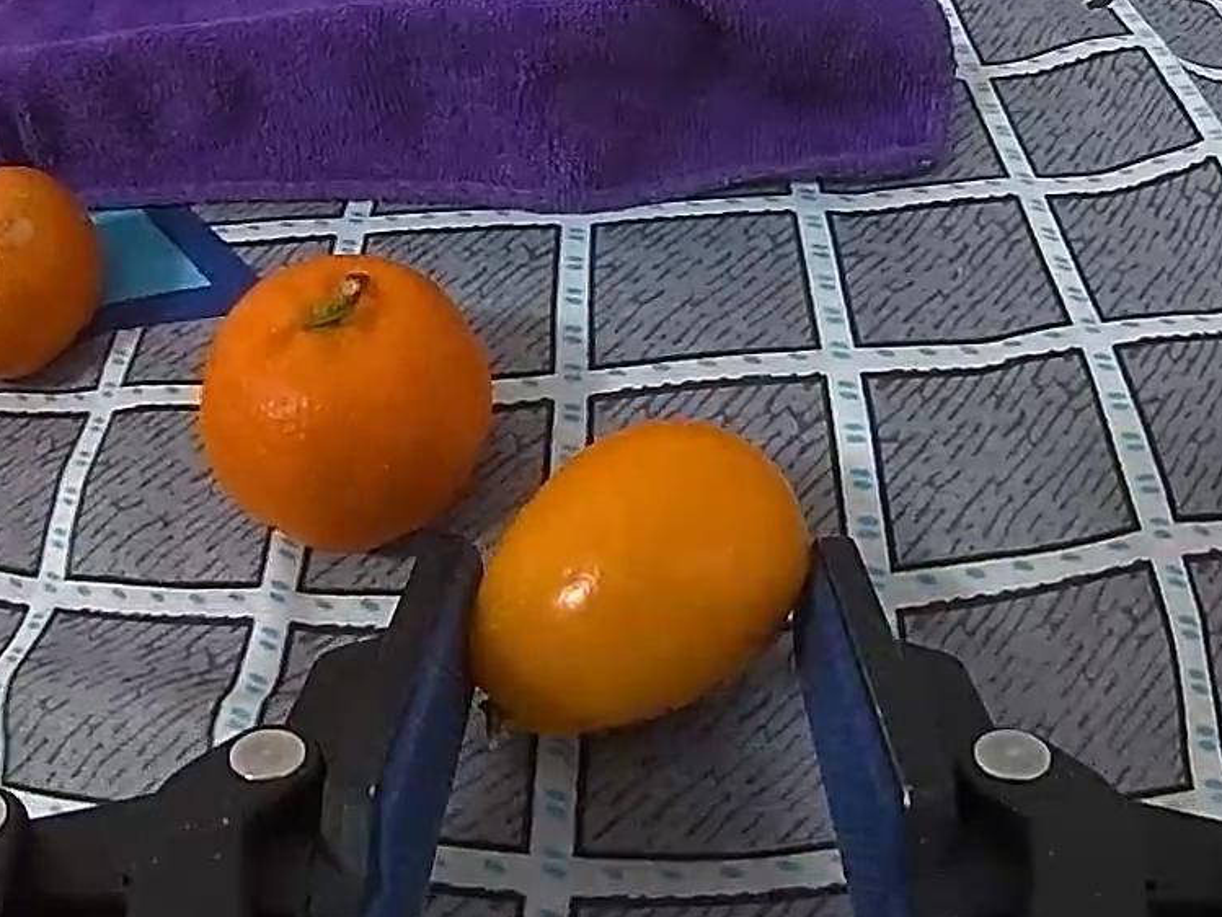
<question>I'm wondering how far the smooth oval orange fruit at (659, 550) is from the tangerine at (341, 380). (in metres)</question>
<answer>0.047 m</answer>
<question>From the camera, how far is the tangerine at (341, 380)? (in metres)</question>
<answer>0.123 m</answer>
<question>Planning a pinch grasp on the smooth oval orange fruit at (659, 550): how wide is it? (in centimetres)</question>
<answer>4.1 cm</answer>
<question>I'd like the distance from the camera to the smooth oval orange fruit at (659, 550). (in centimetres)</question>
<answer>10.2 cm</answer>
